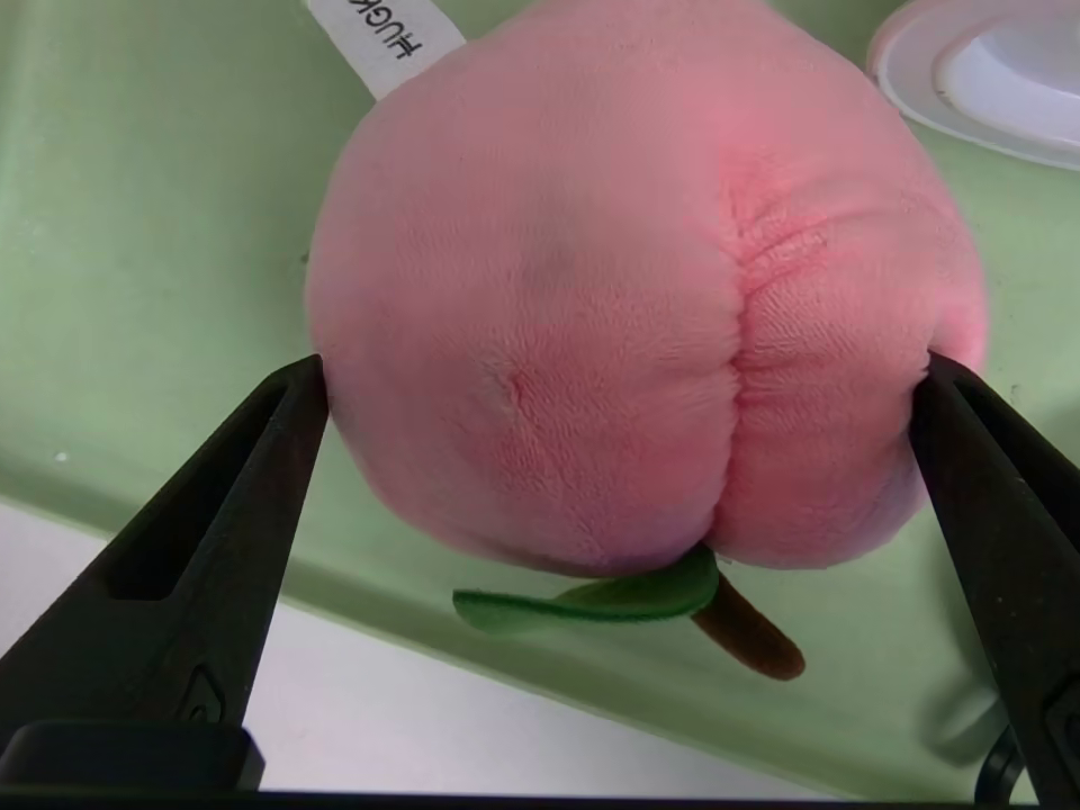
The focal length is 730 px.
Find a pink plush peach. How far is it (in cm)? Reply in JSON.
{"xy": [628, 305], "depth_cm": 9.0}
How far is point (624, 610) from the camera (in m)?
0.106
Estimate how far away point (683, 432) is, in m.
0.094
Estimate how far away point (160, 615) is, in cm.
7.1
